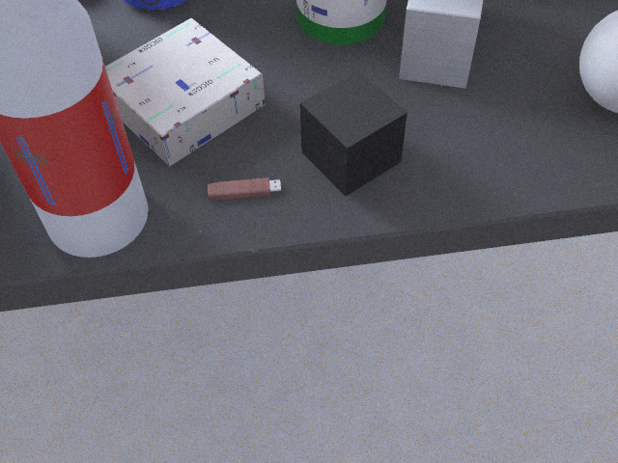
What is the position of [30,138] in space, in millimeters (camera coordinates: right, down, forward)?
(-130, -43, 357)

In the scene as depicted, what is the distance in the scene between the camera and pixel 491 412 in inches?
47.88

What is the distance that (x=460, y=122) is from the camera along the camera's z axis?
0.496 m

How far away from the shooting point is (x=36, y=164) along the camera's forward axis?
37.3 centimetres

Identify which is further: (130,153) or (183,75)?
(183,75)

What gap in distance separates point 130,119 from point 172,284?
0.110 meters

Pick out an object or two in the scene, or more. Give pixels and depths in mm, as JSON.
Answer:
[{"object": "plug", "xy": [242, 188], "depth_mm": 460}, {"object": "box", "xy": [183, 90], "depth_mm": 476}]

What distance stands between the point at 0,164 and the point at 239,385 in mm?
826

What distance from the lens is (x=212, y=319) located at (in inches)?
51.96

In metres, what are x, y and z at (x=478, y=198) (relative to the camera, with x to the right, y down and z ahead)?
(0.102, -0.020, 0.460)

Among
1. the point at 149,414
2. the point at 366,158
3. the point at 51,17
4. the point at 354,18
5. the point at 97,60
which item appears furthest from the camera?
the point at 149,414

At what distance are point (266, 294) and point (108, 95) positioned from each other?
0.989 meters

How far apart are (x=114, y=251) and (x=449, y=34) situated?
0.244 m

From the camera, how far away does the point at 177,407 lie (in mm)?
1229

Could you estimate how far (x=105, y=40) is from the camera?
54.7cm

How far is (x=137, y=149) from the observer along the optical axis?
0.487 meters

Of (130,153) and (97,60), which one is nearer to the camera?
(97,60)

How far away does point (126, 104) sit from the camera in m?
0.471
